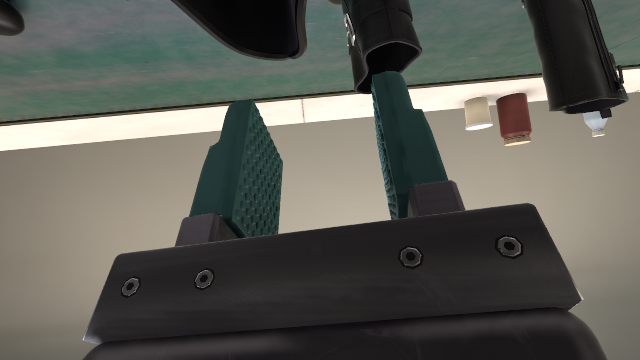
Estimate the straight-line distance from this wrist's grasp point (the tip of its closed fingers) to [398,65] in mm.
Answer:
255

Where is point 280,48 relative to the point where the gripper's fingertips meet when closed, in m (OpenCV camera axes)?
(-0.018, -0.035, 0.010)

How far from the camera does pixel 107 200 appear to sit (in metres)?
2.17

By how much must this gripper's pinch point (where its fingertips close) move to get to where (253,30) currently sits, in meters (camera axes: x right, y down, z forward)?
(-0.029, -0.042, 0.008)

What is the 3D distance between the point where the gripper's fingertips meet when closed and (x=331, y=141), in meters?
2.12

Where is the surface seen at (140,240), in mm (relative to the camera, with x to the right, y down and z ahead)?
(-1213, 409, 2160)

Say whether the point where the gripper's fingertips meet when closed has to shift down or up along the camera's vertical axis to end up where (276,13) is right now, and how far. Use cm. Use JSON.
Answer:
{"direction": "up", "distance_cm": 5.0}

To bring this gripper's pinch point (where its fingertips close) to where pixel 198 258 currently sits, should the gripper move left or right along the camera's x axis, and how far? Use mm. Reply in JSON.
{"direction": "left", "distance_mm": 28}

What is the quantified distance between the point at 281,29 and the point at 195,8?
38 mm

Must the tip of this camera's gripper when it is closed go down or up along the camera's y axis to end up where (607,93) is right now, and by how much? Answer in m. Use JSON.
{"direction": "up", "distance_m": 0.072}

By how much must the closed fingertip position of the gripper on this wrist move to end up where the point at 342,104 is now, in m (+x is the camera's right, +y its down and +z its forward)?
(0.073, -0.224, 0.914)

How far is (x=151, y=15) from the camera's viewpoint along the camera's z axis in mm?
508

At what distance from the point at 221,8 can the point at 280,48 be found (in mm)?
27

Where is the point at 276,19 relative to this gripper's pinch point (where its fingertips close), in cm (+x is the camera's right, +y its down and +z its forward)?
(-1.9, -4.7, 1.0)

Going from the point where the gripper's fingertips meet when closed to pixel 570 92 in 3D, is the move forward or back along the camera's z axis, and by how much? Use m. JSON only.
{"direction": "forward", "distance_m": 0.213}

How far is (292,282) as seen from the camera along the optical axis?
0.209 ft

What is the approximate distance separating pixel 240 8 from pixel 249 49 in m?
0.02

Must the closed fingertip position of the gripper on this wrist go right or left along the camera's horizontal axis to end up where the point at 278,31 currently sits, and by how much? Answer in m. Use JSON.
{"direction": "left", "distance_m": 0.019}

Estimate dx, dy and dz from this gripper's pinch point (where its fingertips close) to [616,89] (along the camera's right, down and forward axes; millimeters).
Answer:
(330, -78, 227)

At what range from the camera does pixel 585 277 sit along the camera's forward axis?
221.2 centimetres
